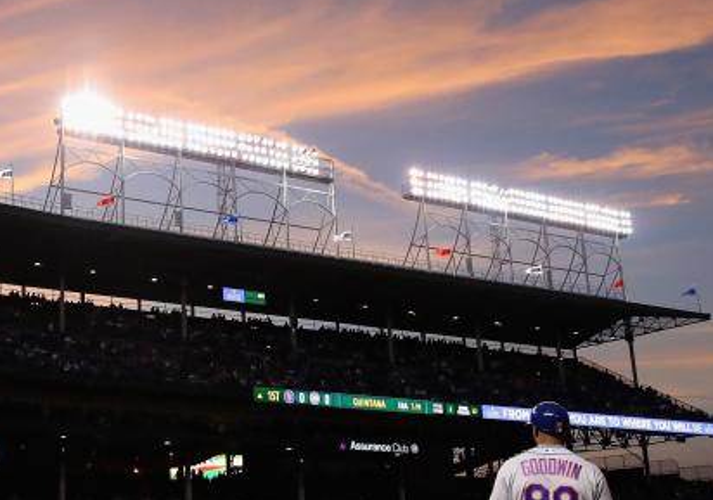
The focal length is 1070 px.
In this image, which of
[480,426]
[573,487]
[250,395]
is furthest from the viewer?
[480,426]

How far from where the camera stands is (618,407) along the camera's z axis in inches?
2567

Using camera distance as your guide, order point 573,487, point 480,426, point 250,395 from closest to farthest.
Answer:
point 573,487 < point 250,395 < point 480,426

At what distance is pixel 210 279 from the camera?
58.1 meters

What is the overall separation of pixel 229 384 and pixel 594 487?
45635mm

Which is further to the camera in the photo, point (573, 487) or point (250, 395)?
point (250, 395)

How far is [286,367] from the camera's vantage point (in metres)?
55.1

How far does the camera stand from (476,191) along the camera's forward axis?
65546 mm

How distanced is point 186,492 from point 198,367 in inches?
248

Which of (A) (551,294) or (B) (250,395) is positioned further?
(A) (551,294)

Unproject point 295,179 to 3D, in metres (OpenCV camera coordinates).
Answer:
(-3.50, -3.92, 59.59)

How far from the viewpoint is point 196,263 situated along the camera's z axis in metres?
55.6

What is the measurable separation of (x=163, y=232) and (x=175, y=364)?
21.3 feet

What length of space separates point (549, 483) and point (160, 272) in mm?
50897

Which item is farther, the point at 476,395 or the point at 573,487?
the point at 476,395

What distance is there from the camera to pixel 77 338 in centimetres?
5039

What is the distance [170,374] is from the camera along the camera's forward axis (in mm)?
50301

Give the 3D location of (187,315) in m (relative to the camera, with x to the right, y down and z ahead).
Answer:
(-9.30, 3.65, 58.02)

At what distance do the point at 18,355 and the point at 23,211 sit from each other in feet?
21.3

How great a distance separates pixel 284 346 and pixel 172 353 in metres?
8.45

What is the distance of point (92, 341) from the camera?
50302mm

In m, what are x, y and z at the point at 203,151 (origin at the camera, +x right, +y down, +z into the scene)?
(-8.02, -5.14, 55.23)

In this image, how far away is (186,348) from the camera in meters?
53.8
